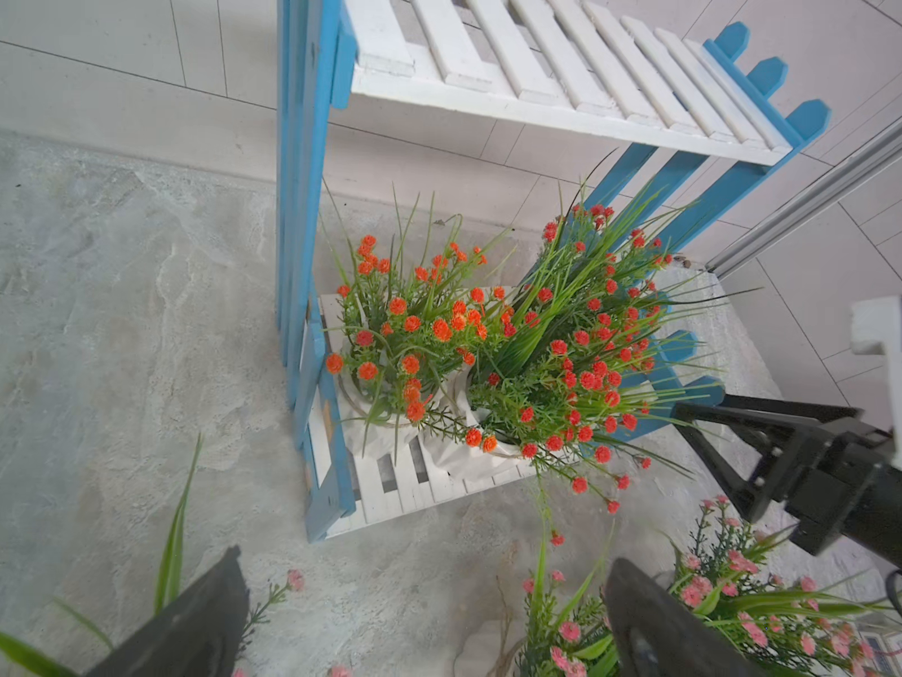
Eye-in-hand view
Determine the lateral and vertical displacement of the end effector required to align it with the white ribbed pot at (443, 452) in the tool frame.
right: 0.4 inches, down: 5.1 inches

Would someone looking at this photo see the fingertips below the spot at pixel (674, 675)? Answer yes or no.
no

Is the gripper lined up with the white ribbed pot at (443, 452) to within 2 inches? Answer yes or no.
no

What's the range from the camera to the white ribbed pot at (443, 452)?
12.5 inches

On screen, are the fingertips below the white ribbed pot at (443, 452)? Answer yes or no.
yes

